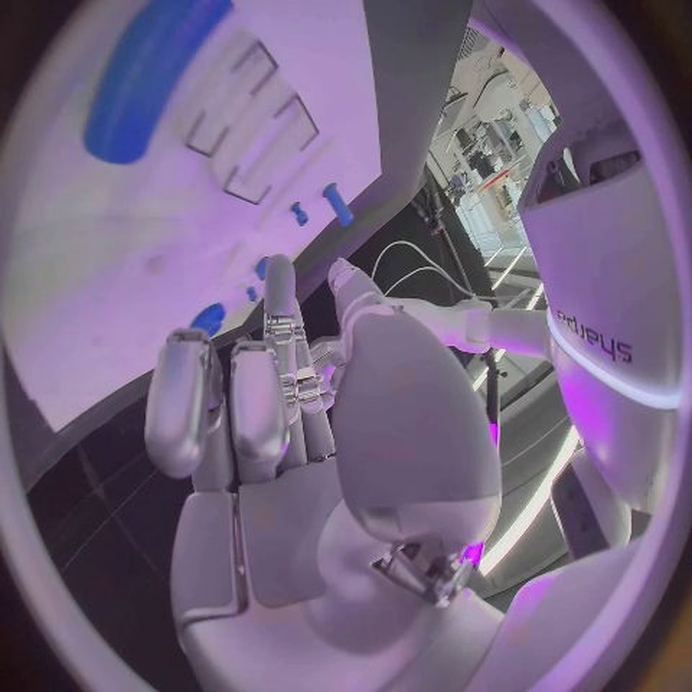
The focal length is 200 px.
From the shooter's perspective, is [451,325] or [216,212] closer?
[216,212]

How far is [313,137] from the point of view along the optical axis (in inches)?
4.23

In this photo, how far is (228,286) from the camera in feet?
0.768

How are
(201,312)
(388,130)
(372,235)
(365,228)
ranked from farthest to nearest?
(372,235) > (365,228) > (201,312) > (388,130)

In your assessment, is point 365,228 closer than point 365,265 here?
Yes

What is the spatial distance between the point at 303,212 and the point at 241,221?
0.067 m

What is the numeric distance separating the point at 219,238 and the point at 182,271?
0.044 meters

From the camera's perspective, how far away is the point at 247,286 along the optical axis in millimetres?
277

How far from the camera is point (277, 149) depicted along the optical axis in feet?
0.325

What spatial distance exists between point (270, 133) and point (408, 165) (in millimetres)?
335

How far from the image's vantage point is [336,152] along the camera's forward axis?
0.161 meters

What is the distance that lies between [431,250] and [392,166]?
46.4 cm

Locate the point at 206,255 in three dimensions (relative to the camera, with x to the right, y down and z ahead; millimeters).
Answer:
(-128, -69, 156)

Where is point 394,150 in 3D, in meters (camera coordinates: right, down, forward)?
(0.082, -0.233, 0.229)

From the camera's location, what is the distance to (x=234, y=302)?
0.292 metres

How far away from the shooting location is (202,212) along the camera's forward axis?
0.113 m

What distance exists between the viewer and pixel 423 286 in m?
0.694

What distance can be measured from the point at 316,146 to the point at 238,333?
1.451 ft

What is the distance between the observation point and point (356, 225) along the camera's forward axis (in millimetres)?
433

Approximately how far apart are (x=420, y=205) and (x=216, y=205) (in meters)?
0.752

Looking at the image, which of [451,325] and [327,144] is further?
[451,325]

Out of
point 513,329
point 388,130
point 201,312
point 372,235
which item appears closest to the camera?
point 388,130

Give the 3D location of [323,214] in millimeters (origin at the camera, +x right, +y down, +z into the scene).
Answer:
(-23, -156, 264)
